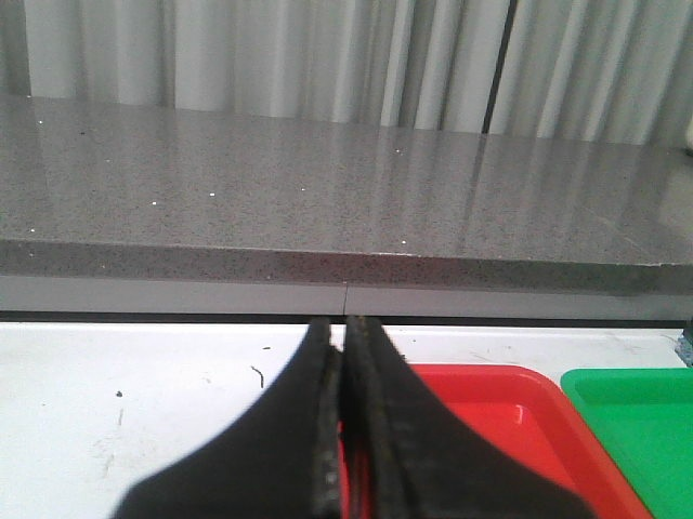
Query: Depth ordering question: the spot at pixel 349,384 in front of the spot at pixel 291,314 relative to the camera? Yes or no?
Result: Yes.
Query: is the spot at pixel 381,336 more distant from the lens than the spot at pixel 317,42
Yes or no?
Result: No.
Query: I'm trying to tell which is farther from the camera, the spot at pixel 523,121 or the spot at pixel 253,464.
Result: It's the spot at pixel 523,121.
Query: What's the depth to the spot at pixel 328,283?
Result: Roughly 59.8 cm from the viewpoint.
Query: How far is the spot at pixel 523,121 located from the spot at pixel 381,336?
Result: That's roughly 124.8 cm.
